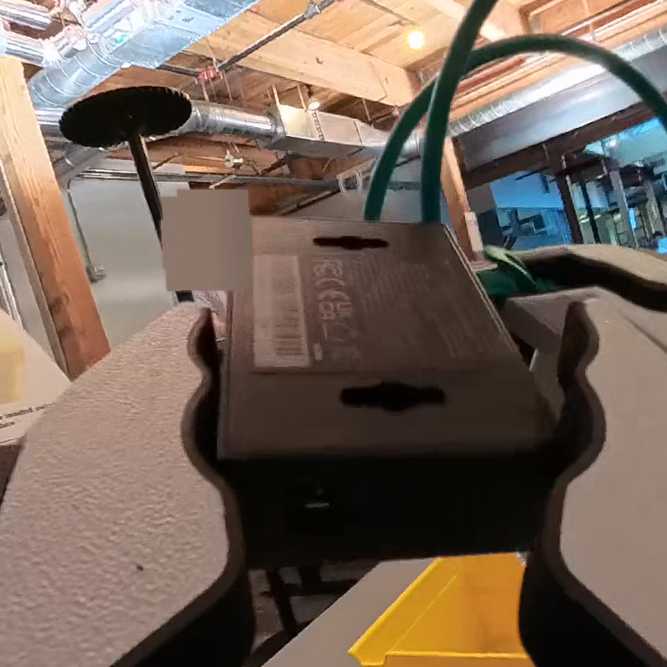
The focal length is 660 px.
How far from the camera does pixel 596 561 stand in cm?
7.0

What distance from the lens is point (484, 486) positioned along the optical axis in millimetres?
100

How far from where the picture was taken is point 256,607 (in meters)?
2.968

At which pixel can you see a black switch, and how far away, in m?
(372,345), 0.117 m

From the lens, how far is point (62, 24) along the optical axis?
334.3cm

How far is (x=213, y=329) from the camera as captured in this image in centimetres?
12.2

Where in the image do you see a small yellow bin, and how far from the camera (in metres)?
(453, 661), 0.448 metres

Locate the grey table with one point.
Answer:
(337, 636)

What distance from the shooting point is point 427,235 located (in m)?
0.158

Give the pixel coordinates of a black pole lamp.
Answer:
(123,126)
